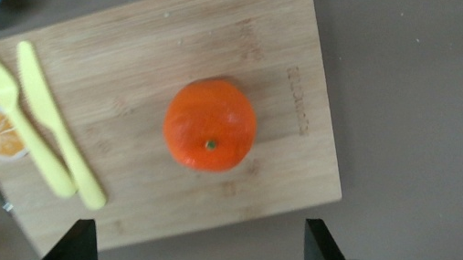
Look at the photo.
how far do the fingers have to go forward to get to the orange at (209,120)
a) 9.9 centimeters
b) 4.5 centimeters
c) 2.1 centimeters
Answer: a
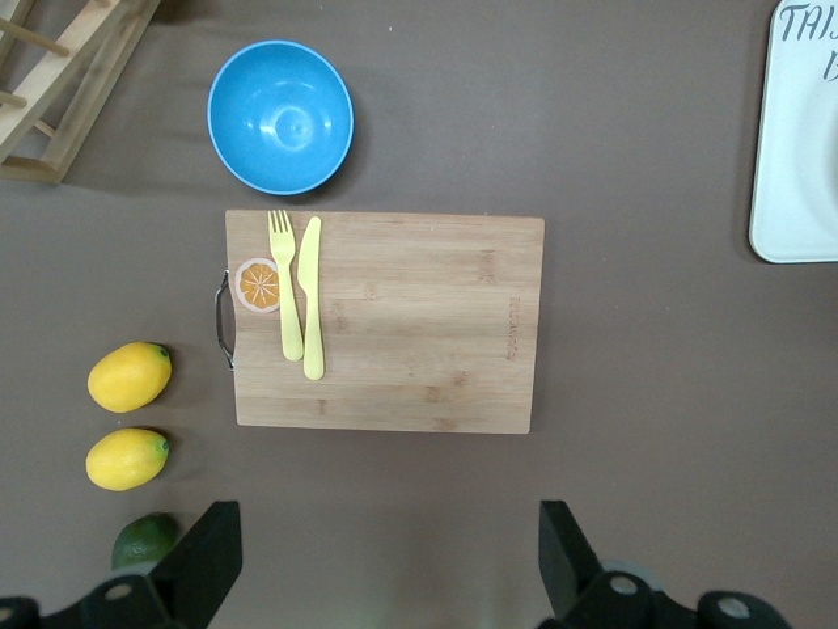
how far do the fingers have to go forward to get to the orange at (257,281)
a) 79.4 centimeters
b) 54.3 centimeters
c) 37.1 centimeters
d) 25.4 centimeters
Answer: c
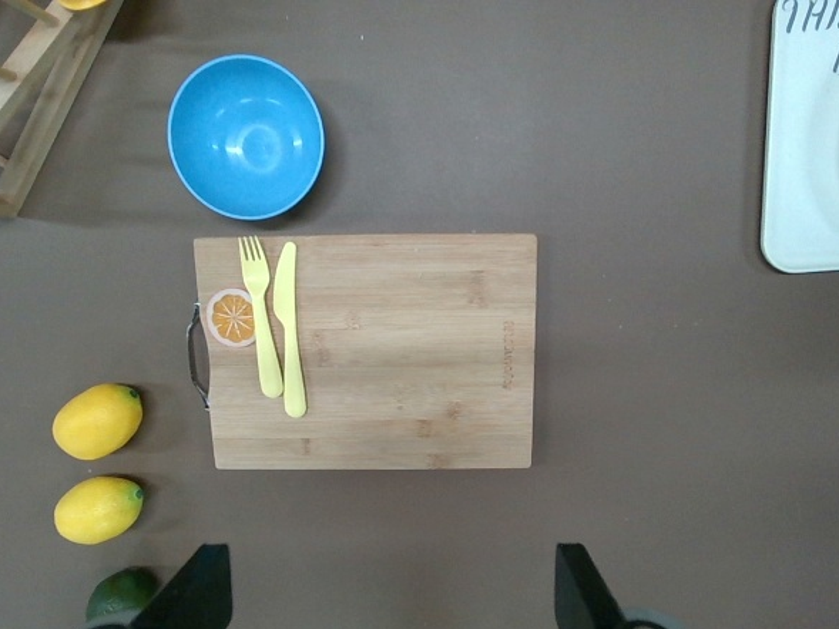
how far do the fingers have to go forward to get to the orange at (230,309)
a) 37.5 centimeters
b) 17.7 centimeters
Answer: a
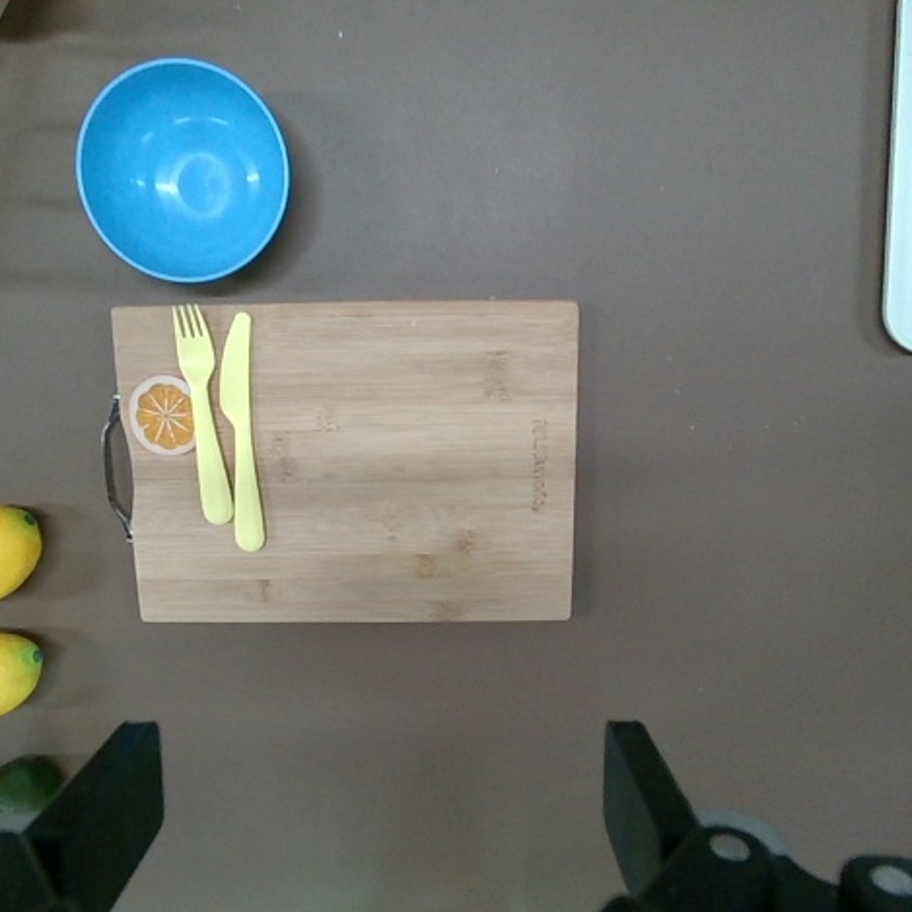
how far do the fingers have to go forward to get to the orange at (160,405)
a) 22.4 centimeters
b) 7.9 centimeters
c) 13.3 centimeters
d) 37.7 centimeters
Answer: d
